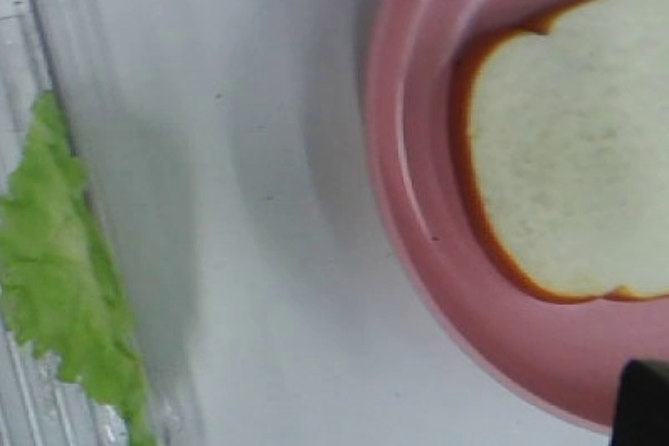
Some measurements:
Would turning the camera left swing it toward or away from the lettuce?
Toward.
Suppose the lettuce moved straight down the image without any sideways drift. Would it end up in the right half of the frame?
No.
